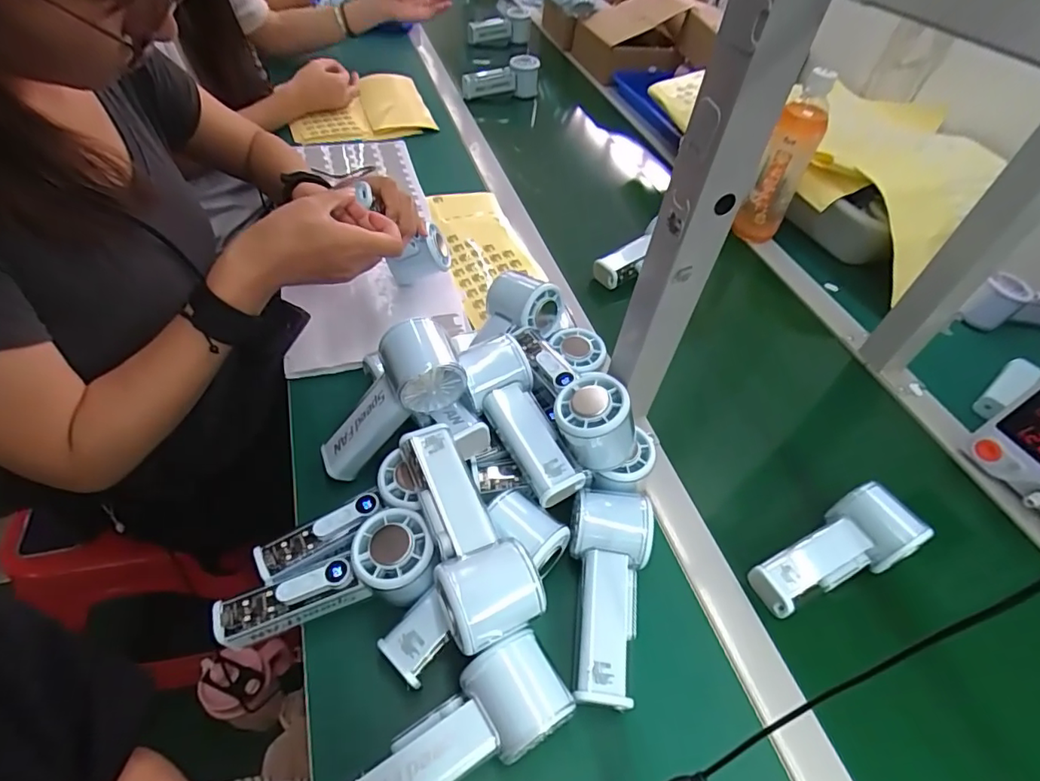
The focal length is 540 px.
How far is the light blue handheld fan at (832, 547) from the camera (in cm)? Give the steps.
Opposite edges: (769, 611), (904, 505)
True size ≈ 13.9 cm
Apparent size = √((904 - 769)² + (611 - 505)²) = 172 px
Depth = focal length · true size / apparent size = 540 · 13.9 / 172 = 43.6 cm
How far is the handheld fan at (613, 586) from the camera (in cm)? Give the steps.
Opposite edges: (615, 491), (597, 705)
True size ≈ 15.9 cm
Apparent size = √((615 - 597)² + (705 - 491)²) = 215 px
Depth = focal length · true size / apparent size = 540 · 15.9 / 215 = 39.9 cm
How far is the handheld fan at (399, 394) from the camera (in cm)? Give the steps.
Opposite edges: (321, 451), (456, 349)
True size ≈ 13.8 cm
Apparent size = √((456 - 321)² + (451 - 349)²) = 169 px
Depth = focal length · true size / apparent size = 540 · 13.8 / 169 = 44.1 cm
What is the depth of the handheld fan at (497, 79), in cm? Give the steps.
Opposite edges: (461, 79), (538, 78)
True size ≈ 14.5 cm
Apparent size = √((538 - 461)² + (79 - 78)²) = 77 px
Depth = focal length · true size / apparent size = 540 · 14.5 / 77 = 101.7 cm
